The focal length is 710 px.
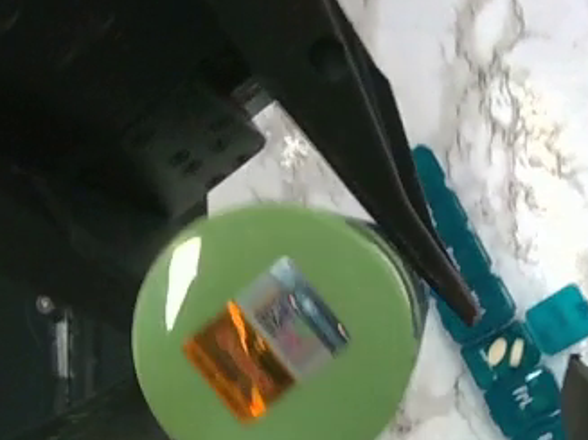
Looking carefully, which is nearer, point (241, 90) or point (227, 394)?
point (227, 394)

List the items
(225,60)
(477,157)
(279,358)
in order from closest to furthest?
(279,358)
(225,60)
(477,157)

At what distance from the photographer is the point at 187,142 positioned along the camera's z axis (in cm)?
19.5

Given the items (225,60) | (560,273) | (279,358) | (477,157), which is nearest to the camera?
(279,358)

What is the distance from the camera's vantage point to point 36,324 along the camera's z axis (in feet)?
1.58

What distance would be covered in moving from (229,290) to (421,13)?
381 millimetres

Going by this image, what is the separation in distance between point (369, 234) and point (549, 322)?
0.27 meters

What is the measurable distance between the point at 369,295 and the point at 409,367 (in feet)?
0.04

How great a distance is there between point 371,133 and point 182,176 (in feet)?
0.22

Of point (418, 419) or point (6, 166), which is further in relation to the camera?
point (418, 419)

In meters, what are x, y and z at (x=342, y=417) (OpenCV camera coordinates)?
(0.008, 0.033, 0.116)

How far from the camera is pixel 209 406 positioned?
0.12 metres

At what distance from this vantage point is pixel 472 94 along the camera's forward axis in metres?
0.44

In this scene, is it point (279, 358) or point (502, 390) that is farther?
point (502, 390)

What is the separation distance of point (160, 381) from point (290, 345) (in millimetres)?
24

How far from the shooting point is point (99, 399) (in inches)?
4.98

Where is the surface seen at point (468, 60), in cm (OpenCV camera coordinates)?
(11.0, -10.0, 44.4)

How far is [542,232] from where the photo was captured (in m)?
0.40

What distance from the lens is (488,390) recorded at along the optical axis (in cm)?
36.9

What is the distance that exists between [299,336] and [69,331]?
38.8 cm

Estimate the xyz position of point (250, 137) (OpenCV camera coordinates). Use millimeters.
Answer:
(-12, -23, 209)

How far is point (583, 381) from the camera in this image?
124 millimetres

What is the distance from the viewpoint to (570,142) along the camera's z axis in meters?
0.41
